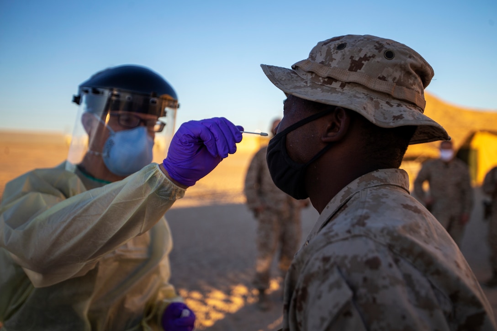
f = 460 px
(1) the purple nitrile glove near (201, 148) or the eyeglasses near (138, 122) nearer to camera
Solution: The purple nitrile glove.
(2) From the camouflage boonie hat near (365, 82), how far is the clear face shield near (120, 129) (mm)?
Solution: 569 mm.
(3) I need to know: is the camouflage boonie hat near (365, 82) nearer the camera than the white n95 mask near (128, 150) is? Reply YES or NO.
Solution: YES.
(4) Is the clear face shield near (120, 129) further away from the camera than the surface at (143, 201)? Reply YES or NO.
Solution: YES.
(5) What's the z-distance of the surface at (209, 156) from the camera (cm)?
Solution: 80.2 cm.
